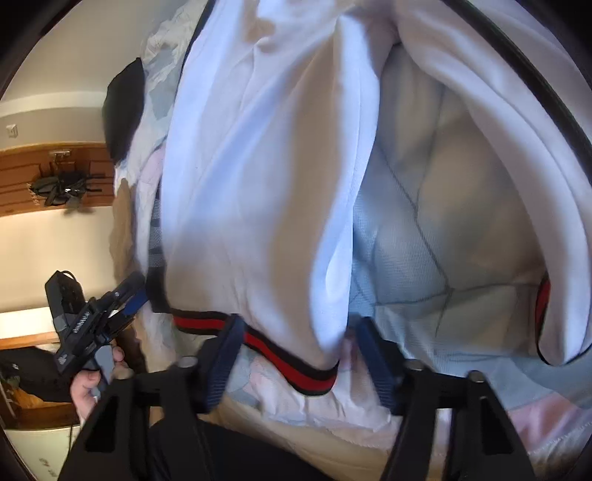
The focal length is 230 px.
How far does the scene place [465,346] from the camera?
85 millimetres

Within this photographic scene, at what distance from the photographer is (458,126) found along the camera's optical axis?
7.4cm

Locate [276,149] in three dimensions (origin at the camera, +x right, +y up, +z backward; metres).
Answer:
(-0.014, 0.068, -0.129)

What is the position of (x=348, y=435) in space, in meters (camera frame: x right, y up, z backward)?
(0.039, -0.137, -0.131)

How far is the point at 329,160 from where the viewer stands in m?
0.100

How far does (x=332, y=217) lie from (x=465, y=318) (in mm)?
83

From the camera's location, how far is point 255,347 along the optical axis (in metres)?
0.161

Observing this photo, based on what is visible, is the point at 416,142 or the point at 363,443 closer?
the point at 416,142

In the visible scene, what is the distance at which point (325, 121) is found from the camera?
0.099 metres

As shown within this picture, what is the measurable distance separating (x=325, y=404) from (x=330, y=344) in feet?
0.205

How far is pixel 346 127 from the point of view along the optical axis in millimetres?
90

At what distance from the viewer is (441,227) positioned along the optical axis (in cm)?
8.9

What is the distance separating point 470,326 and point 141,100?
74.4 cm

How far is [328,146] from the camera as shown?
9.9 centimetres

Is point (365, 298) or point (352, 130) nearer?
point (352, 130)

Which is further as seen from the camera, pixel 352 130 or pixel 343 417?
pixel 343 417

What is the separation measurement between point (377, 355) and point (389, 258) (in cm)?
4.9
